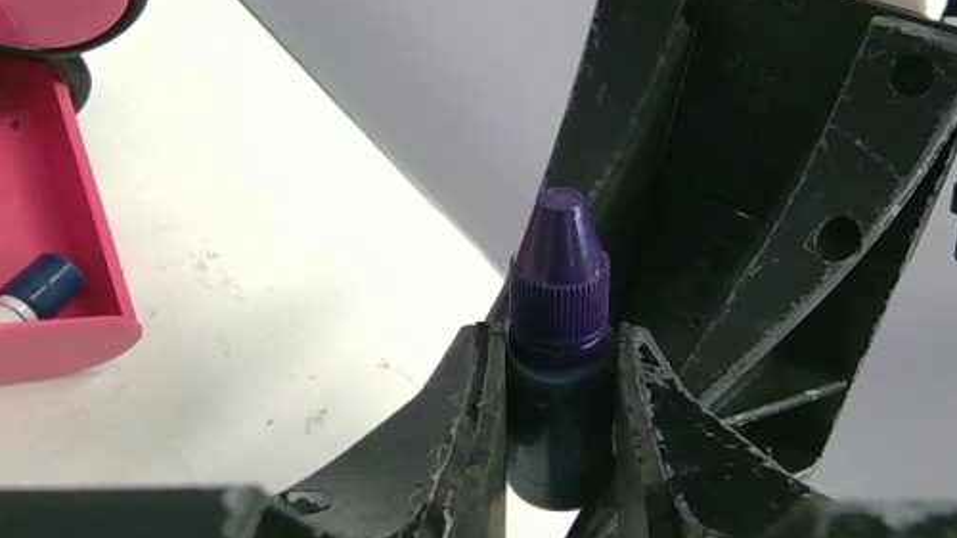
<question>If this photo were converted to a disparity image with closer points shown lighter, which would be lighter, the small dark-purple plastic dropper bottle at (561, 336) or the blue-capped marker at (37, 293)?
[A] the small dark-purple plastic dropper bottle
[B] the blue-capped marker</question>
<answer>[A] the small dark-purple plastic dropper bottle</answer>
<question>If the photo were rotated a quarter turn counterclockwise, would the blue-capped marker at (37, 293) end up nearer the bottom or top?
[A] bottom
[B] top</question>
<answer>[A] bottom</answer>
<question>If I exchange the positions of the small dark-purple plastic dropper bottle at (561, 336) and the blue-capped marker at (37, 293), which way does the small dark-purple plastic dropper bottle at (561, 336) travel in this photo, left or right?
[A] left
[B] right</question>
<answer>[A] left</answer>
